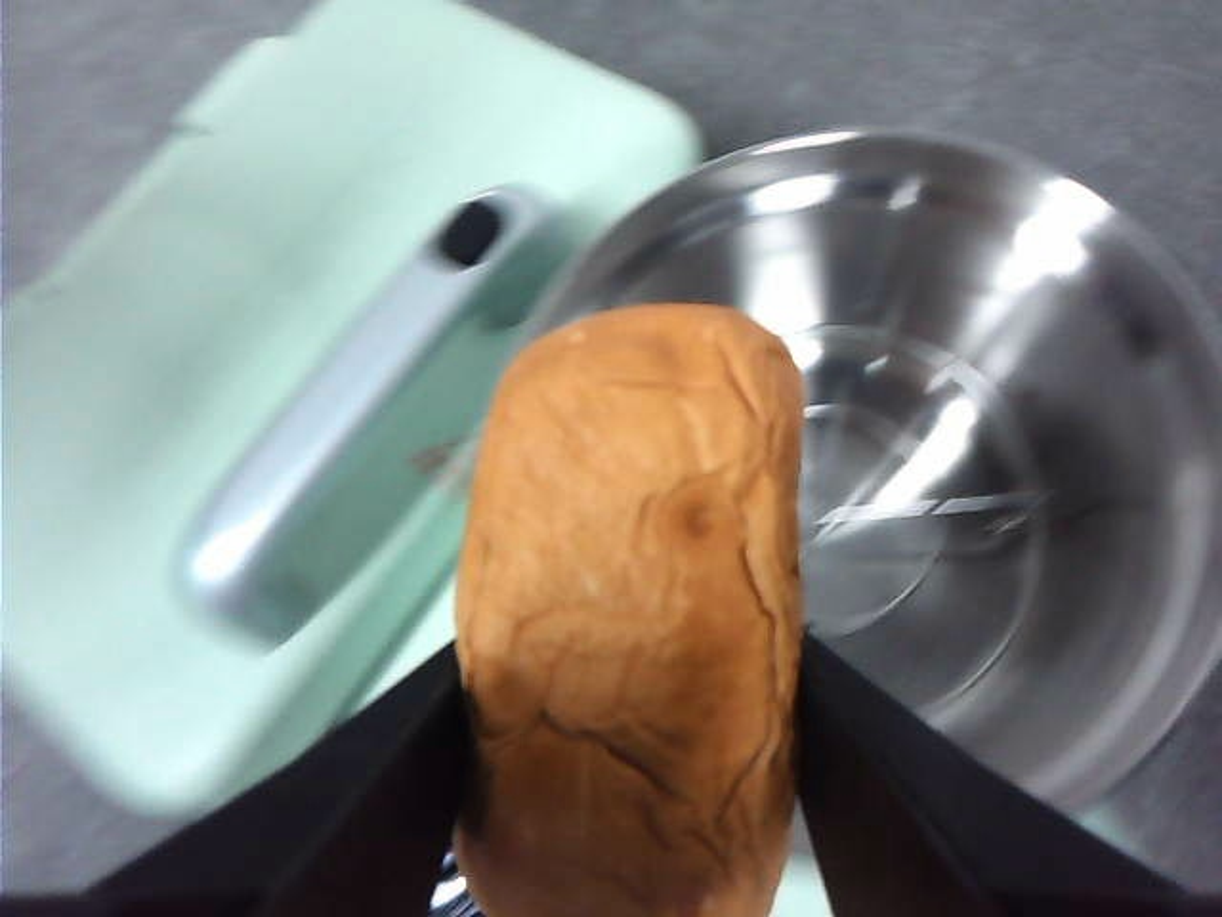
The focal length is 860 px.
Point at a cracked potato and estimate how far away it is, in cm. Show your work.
Location: (631, 614)
Opposite edges: (455, 609), (800, 612)
Apparent size = sqrt((800 - 455)^2 + (612 - 609)^2) = 345 px
Real size: about 4.2 cm
Distance from the camera = focal length * real size / apparent size = 860 * 4.2 / 345 = 10.5 cm
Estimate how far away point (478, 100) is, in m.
0.281
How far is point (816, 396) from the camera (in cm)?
23.6
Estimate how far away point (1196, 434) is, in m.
0.171
